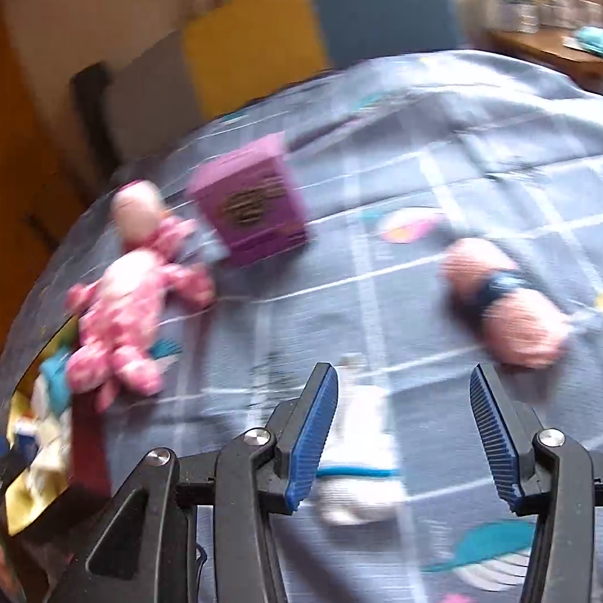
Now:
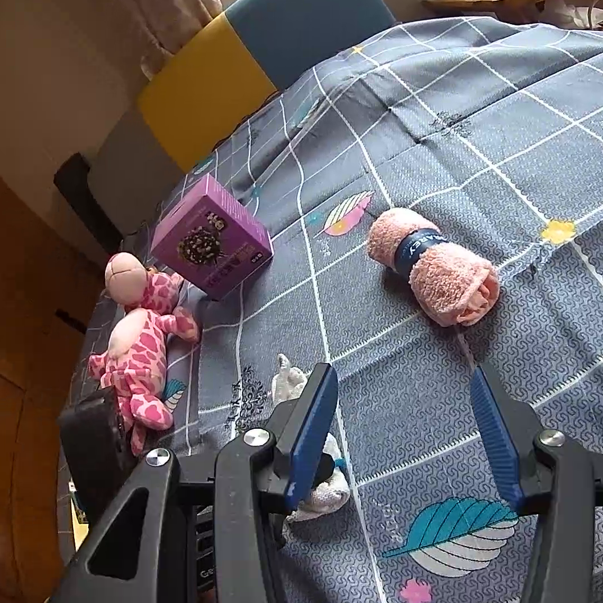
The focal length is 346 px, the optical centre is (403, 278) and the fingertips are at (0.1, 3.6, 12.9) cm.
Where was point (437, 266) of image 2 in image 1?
[521, 309]
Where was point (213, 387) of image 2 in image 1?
[224, 364]
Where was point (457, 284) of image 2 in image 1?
[537, 331]
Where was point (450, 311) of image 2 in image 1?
[527, 353]
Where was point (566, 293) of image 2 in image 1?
out of view
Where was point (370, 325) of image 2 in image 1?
[430, 344]
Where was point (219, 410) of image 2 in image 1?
[233, 393]
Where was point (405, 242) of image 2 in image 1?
[485, 276]
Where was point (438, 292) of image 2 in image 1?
[517, 333]
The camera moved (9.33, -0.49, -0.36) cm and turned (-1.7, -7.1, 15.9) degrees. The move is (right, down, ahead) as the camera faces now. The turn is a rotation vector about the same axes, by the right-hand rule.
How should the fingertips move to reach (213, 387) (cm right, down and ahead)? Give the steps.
Match in image 1: (224, 364)
Lens distortion: too large to triangulate
Estimated depth ≈ 30.0 cm
Right of the camera ≈ -19.2 cm
Down from the camera ≈ 11.0 cm
From the fingertips = (right, down, depth) - fingertips = (-19.2, 11.0, 30.0) - (0.1, 3.6, 12.9) = (-19.3, 7.4, 17.1) cm
Between the fingers? no
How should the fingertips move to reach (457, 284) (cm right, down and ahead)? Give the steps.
Match in image 1: (537, 331)
Lens distortion: too large to triangulate
Estimated depth ≈ 21.2 cm
Right of the camera = (x - centre x) · depth / focal length = (457 - 403) · 21.2 / 346 = 3.3 cm
Down from the camera = (y - centre y) · depth / focal length = (284 - 278) · 21.2 / 346 = 0.4 cm
From the fingertips = (right, down, depth) - fingertips = (3.3, 0.4, 21.2) - (0.1, 3.6, 12.9) = (3.2, -3.2, 8.3) cm
Between the fingers? no
